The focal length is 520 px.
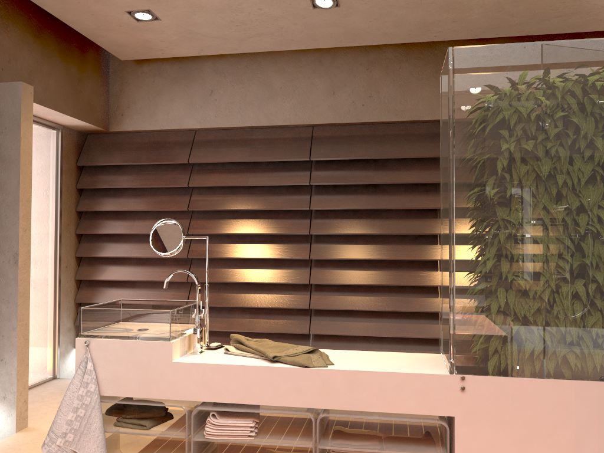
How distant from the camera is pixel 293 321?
403 cm

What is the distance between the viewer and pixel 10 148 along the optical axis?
300 centimetres

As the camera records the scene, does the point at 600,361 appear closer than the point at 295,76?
Yes

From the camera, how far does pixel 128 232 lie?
425 cm

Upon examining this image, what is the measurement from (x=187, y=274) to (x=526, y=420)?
2899mm

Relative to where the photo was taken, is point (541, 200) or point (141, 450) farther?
point (141, 450)

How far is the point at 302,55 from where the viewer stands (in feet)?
13.5

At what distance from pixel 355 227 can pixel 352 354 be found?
1.80 meters

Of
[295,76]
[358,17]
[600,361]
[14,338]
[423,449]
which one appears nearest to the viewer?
[600,361]

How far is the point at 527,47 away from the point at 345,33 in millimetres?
1885

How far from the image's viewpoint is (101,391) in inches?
84.2

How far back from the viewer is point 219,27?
346 centimetres

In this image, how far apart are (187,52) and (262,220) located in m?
1.38

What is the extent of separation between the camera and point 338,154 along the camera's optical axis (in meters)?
3.97

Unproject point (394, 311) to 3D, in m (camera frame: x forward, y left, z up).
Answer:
(3.87, -0.68, -0.63)

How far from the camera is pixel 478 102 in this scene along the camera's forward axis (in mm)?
1906

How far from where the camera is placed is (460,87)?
6.29 ft

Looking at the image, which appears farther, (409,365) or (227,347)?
(227,347)

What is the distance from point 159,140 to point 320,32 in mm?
1647

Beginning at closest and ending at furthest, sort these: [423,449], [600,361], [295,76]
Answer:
1. [600,361]
2. [423,449]
3. [295,76]

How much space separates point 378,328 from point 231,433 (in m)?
2.05

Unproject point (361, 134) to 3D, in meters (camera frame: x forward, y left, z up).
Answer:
(4.04, -0.46, 0.71)

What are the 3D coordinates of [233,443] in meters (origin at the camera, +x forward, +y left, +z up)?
(2.31, 0.30, -0.96)
